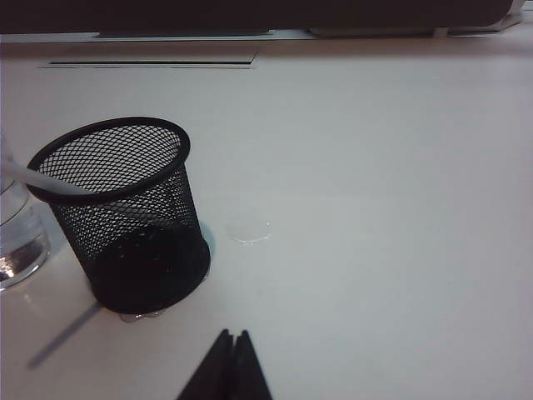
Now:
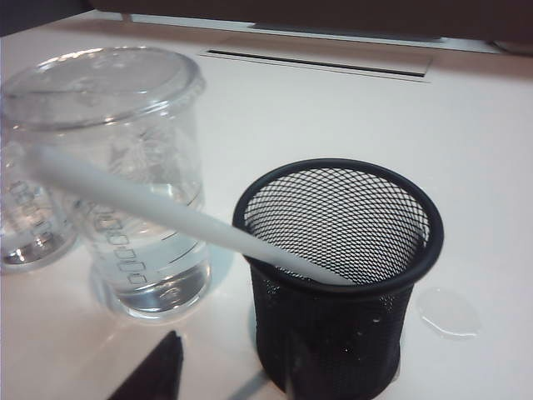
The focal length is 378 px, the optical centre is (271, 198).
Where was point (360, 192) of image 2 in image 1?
[149, 142]
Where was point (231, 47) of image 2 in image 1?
[72, 56]
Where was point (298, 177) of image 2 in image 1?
[93, 137]
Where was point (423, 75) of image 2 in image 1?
[249, 63]
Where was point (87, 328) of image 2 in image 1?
out of view
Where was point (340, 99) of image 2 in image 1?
[176, 90]
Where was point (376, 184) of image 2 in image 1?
[156, 132]
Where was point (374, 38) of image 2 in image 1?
[209, 37]
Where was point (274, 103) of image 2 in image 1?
[114, 101]
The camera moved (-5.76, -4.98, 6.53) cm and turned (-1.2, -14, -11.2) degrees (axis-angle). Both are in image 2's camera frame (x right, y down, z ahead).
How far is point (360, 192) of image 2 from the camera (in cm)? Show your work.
Same point in image 1: (149, 142)
Lens distortion: small
Corrected for the turn = (149, 142) rotated by (1.2, 14, 11.2) degrees = (258, 123)
Shift in x = 258 - 360 = -102 px
Pixels from centre = 258 - 271 = -13 px
Depth = (focal length * move right - pixels from centre * move ahead) / shift = (378 * (-5.76) - (-13) * 6.53) / (-102) = (-2177.28 - (-84.89)) / (-102) = -2092.39 / (-102) = 20.5 cm
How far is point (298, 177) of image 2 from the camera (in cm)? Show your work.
Same point in image 1: (93, 137)
Lens distortion: small
Corrected for the turn = (93, 137) rotated by (1.2, 14, 11.2) degrees = (209, 111)
Shift in x = 209 - 298 = -89 px
Pixels from centre = 209 - 271 = -62 px
Depth = (focal length * move right - pixels from centre * move ahead) / shift = (378 * (-5.76) - (-62) * 6.53) / (-89) = (-2177.28 - (-404.86)) / (-89) = -1772.42 / (-89) = 19.9 cm
